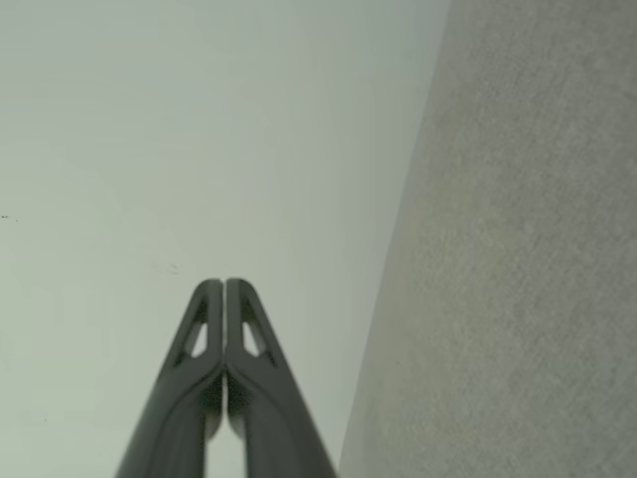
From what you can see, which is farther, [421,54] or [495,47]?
[421,54]

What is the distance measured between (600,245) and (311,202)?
487mm

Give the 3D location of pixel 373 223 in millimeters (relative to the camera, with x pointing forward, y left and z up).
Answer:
(715, -74, 22)

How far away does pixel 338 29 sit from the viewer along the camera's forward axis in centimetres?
56.6

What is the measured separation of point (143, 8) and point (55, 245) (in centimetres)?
36.2

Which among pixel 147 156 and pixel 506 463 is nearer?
pixel 506 463

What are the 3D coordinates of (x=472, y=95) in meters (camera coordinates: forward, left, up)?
(0.315, -0.089, 0.085)

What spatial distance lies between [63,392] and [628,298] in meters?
0.91

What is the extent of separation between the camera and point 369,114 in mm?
625

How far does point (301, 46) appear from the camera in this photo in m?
0.57

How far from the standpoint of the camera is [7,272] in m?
0.68

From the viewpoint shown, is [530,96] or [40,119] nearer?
[530,96]

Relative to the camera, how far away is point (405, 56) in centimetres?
59.6

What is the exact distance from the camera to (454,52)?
0.34 m

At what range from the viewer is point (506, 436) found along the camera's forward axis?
26.5cm

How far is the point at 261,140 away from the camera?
621mm

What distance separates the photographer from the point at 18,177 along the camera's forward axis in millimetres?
599

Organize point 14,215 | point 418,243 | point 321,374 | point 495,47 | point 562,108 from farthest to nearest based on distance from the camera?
point 321,374, point 14,215, point 418,243, point 495,47, point 562,108

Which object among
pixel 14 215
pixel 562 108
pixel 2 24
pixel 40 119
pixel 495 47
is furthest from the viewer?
pixel 14 215

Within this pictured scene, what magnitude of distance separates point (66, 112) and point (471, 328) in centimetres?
52.2

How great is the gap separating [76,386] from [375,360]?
0.63 metres

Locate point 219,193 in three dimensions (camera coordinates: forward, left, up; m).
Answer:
(0.653, 0.136, 0.063)

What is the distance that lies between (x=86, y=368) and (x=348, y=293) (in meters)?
0.49
